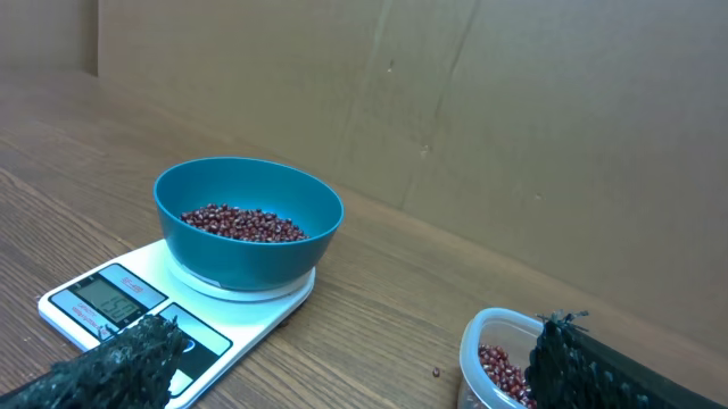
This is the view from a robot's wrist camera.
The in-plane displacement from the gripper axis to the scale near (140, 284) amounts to 190 mm left and 123 mm down.
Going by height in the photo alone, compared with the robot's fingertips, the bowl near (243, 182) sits higher.
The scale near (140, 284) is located 292 mm from the end effector's fingertips.
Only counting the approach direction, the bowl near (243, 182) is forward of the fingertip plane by 310 mm.
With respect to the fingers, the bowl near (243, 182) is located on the left.
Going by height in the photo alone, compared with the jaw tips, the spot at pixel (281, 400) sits lower.
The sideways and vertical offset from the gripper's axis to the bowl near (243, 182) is 132 mm left and 78 mm down.
